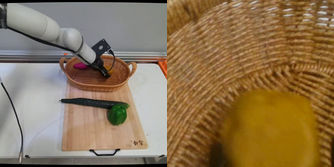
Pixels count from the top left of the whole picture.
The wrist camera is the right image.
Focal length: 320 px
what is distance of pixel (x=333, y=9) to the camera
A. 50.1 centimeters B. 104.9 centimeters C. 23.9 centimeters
C
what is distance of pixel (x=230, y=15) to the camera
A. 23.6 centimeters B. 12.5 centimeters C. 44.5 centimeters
A
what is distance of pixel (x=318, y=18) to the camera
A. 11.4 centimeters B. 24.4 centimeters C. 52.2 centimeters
B
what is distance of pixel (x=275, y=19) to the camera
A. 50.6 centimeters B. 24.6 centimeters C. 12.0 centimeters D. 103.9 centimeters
B
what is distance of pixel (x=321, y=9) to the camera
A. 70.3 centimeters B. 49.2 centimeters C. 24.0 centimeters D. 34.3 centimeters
C
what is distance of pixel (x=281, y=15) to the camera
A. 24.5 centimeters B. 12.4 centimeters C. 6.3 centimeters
A
